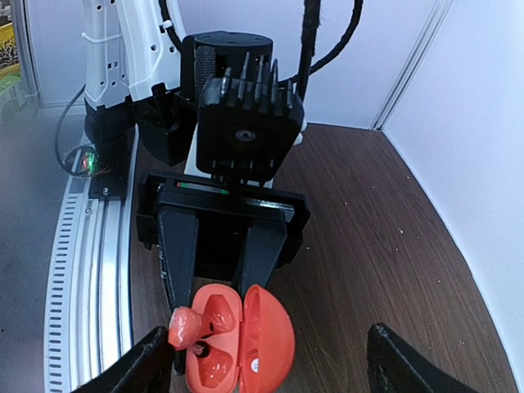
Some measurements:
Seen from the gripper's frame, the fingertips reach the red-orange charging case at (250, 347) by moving 8mm left, 6mm down and 2mm forward.
